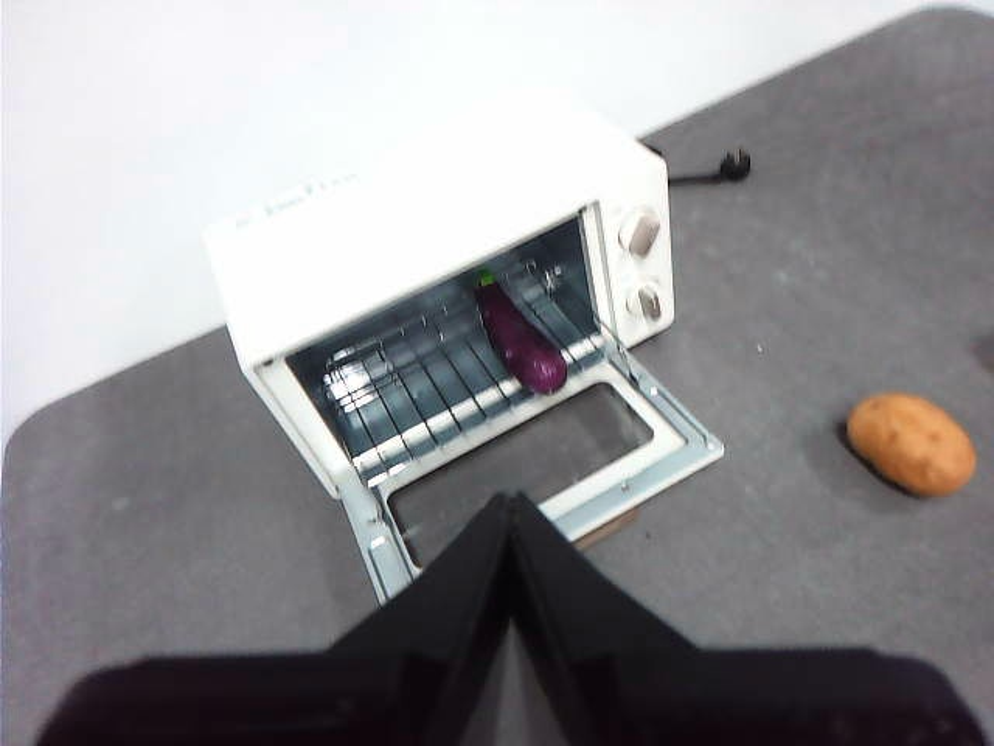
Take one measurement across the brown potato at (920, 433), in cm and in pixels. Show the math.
Real span ≈ 6.4 cm
Edge pixels: (884, 475), (942, 409)
Span in pixels = √((942 − 884)² + (475 − 409)²) = 88 px
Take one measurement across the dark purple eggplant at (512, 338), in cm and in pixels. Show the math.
Real span ≈ 3.7 cm
Edge pixels: (497, 353), (529, 324)
Span in pixels = √((529 − 497)² + (353 − 324)²) = 43 px
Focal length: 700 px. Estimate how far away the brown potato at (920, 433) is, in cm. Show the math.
Depth = focal length × real span / span in pixels = 700 × 6.4 / 88 = 50.9 cm
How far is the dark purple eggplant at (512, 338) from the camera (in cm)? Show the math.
Depth = focal length × real span / span in pixels = 700 × 3.7 / 43 = 60.2 cm
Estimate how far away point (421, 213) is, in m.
0.584
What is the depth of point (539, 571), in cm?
9.7
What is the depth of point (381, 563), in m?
0.552
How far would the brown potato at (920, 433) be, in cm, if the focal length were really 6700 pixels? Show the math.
Depth = focal length × real span / span in pixels = 6700 × 6.4 / 88 = 487.3 cm
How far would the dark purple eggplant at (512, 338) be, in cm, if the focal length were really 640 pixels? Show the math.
Depth = focal length × real span / span in pixels = 640 × 3.7 / 43 = 55.1 cm
